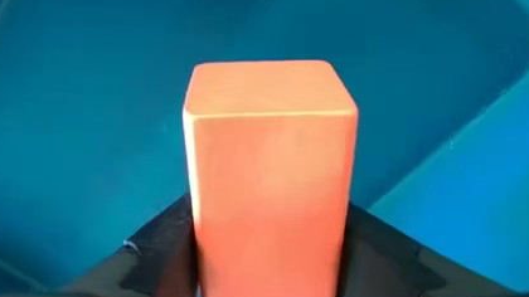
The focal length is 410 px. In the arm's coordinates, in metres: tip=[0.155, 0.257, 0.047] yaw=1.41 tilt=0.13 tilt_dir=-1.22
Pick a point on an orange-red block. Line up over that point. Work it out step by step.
Orange-red block: at (268, 196)
Spot straight below the gripper: (264, 214)
Offset right in the picture ≈ 0.001 m
Offset up in the picture ≈ 0.020 m
Picture right, in the arm's axes = (cos(yaw), sin(yaw)) = (cos(1.41), sin(1.41)) = (0.160, 0.987)
Picture up, in the arm's axes = (-sin(yaw), cos(yaw)) = (-0.987, 0.160)
Move = offset right × picture right + offset up × picture up = 0.001 × (0.160, 0.987) + 0.020 × (-0.987, 0.160) = (-0.020, 0.004) m
Target = tip + move = (0.155, 0.257) + (-0.020, 0.004) = (0.135, 0.261) m
Distance to move = √((-0.020)² + 0.004²) = 0.02040 m
Already lined up (within 0.02 m)? 0.02040 ≥ 0.02, so no
